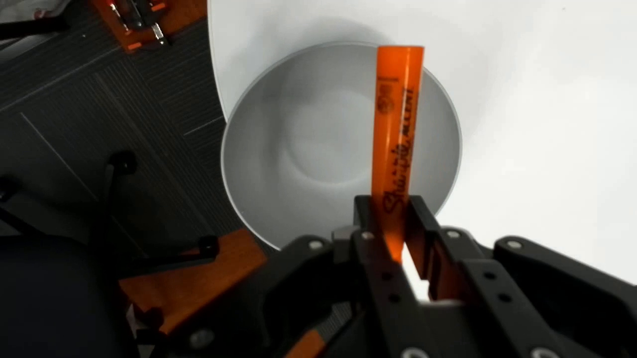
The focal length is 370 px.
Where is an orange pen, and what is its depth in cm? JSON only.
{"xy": [396, 119], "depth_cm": 14.9}
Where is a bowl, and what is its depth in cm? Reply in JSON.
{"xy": [323, 154], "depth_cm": 31.5}
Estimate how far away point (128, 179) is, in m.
1.145
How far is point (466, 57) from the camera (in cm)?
29.4
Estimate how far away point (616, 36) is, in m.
0.293
